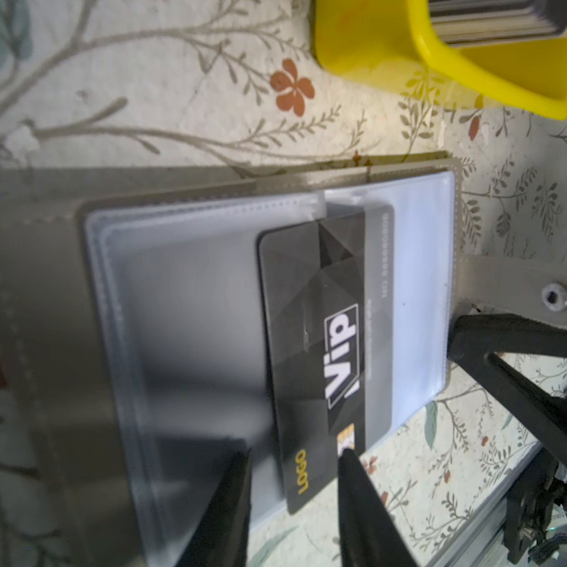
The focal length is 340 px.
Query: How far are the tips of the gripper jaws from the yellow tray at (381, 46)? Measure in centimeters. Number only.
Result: 10.2
